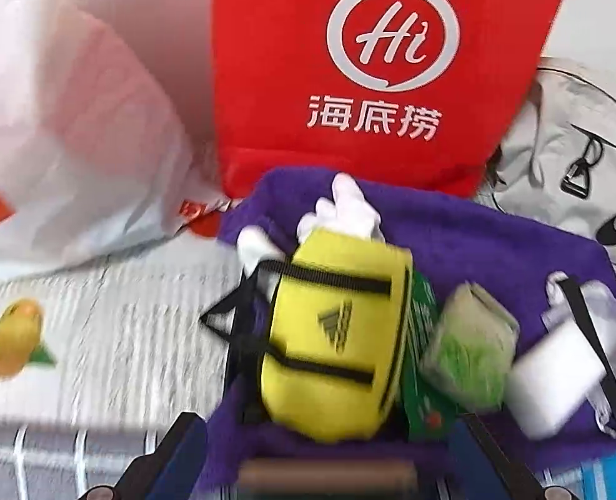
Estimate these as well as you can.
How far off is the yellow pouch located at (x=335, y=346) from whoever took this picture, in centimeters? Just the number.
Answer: 19.4
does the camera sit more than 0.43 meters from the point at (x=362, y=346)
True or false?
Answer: false
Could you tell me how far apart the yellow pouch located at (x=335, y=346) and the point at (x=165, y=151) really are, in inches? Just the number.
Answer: 7.0
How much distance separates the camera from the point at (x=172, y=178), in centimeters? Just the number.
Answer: 27.0
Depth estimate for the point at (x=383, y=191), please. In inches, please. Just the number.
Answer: 11.8
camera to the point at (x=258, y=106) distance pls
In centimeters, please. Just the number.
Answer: 25.8
